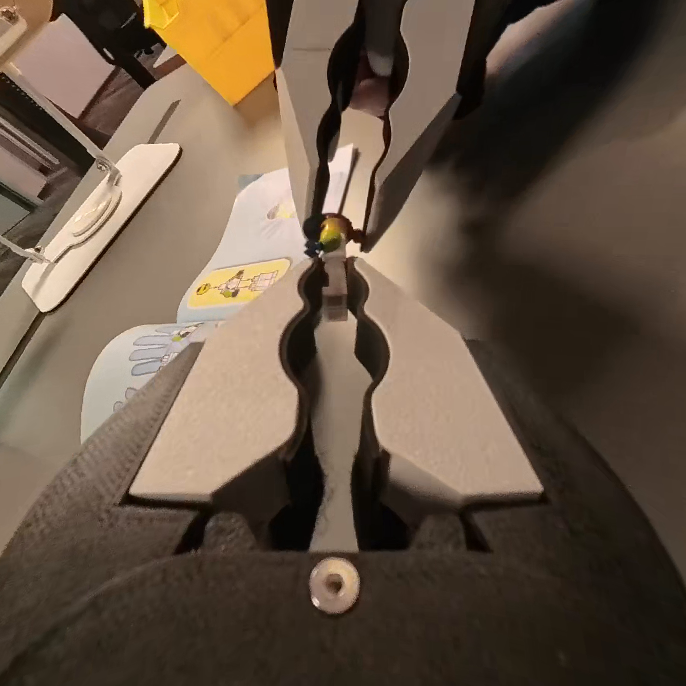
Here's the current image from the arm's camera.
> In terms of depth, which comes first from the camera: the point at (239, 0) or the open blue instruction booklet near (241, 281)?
the open blue instruction booklet near (241, 281)
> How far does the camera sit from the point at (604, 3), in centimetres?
roughly 21.0 centimetres
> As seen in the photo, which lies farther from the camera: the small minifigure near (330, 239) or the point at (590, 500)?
the small minifigure near (330, 239)
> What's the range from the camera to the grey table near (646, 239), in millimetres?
roughly 149 millimetres
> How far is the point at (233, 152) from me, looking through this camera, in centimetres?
roughly 36.6 centimetres
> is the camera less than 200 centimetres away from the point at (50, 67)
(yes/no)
no
